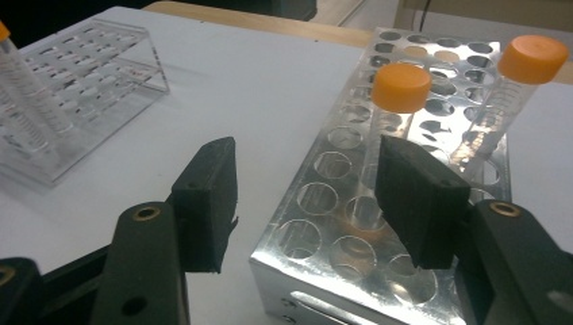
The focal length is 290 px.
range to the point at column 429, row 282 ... 0.11 m
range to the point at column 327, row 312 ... 0.13 m
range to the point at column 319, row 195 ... 0.14 m
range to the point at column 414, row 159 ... 0.08 m
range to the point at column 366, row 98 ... 0.20 m
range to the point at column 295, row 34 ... 0.47 m
